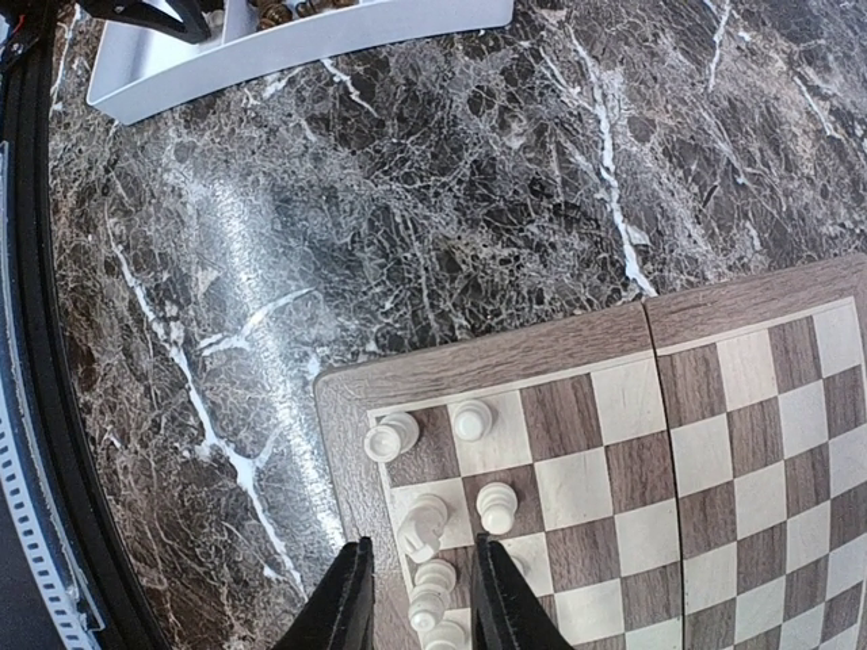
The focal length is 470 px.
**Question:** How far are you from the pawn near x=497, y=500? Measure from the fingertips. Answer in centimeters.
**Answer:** 8.5 cm.

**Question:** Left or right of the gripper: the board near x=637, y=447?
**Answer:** Right.

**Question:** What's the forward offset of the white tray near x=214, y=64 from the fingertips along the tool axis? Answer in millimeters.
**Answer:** 195 mm.

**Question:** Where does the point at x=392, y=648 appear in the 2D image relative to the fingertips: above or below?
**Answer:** Below.

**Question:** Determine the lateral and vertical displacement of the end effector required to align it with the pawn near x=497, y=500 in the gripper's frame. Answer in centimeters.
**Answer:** 2.9 cm to the right, 4.8 cm down.

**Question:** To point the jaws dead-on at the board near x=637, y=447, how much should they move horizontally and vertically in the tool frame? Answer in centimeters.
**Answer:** 8.8 cm to the right, 3.1 cm down.

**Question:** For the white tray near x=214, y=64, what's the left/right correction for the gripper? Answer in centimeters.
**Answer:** 11.7 cm to the left.

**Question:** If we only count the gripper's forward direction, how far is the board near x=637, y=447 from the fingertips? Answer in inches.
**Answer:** 2.8 in.

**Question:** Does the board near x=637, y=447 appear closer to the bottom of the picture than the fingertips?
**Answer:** No.

